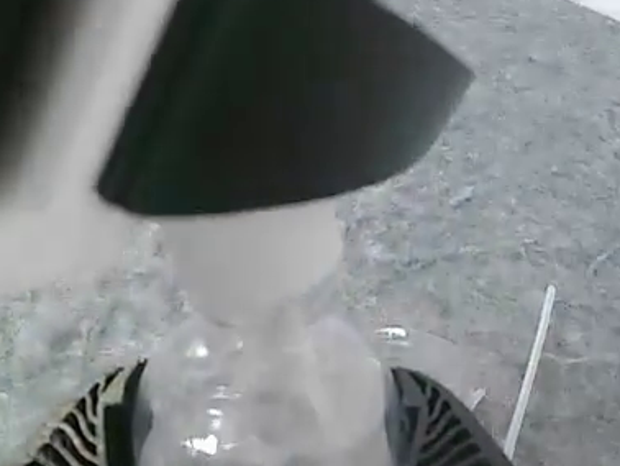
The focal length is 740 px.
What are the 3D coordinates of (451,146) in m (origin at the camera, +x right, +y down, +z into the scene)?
(0.066, -0.040, 0.347)

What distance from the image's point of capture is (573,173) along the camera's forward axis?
34.1 cm

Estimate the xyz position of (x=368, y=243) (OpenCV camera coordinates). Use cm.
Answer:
(2.4, 0.4, 30.2)

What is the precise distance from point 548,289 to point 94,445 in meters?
0.225

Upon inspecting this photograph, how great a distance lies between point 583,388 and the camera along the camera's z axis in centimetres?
26.4

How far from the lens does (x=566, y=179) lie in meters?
0.338

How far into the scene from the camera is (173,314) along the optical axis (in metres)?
0.268

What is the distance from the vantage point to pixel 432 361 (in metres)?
0.269

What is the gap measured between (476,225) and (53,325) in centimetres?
17.2

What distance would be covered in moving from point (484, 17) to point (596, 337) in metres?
0.212

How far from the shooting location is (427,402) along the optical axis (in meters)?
0.115

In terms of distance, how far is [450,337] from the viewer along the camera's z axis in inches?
10.87

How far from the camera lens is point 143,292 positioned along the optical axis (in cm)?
27.4

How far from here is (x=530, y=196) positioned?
32.9 cm

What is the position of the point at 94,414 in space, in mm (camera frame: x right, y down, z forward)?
(-32, 27, 111)

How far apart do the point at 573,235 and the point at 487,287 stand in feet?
0.169

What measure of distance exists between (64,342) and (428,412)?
0.591 ft

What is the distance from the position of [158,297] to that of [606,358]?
0.166 meters
